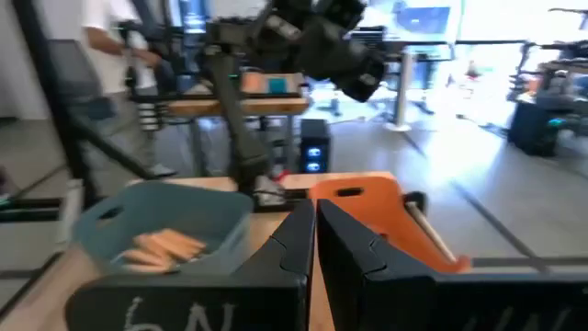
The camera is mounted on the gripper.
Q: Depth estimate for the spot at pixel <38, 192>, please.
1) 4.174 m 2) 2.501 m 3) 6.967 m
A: 2) 2.501 m
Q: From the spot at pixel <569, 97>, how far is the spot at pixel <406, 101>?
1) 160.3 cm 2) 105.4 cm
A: 1) 160.3 cm
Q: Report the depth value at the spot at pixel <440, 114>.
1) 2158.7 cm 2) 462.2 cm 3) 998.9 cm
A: 2) 462.2 cm
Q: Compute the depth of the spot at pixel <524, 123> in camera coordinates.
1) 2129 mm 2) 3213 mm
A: 2) 3213 mm
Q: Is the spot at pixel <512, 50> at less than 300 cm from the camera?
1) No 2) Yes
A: 1) No
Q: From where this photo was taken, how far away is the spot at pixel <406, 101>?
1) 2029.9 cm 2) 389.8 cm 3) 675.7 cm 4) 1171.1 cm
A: 2) 389.8 cm
